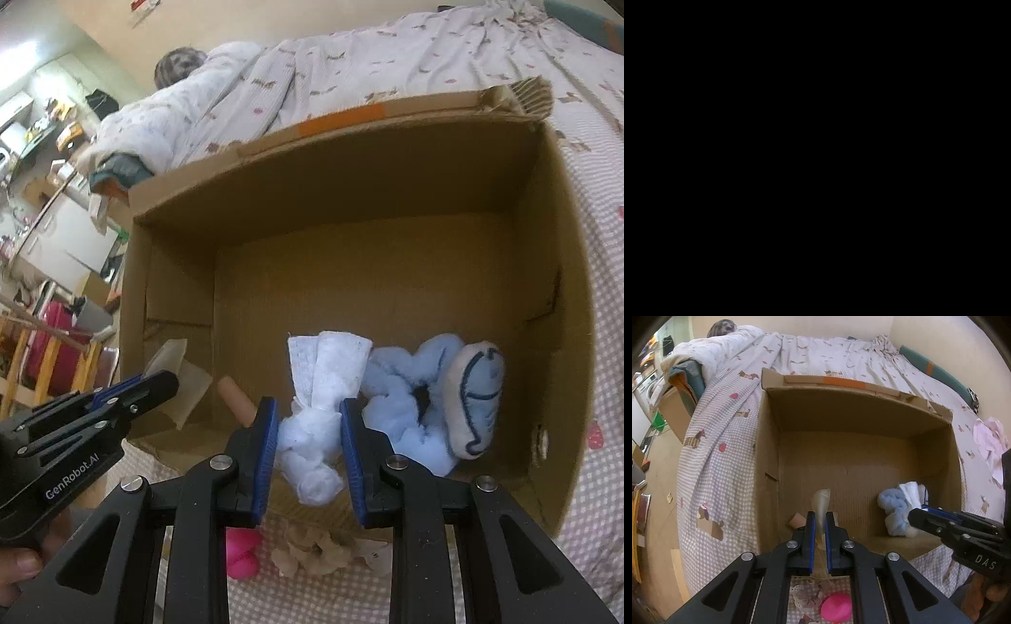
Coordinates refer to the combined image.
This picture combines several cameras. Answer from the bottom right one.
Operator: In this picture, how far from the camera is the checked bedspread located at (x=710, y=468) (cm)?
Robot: 22.8
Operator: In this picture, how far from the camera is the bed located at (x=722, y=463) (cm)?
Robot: 24.0
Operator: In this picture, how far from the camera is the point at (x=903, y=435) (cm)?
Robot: 23.6
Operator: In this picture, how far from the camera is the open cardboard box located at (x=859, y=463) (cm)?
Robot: 23.4
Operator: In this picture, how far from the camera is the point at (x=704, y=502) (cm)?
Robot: 19.7
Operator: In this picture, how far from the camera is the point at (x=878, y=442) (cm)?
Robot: 24.4
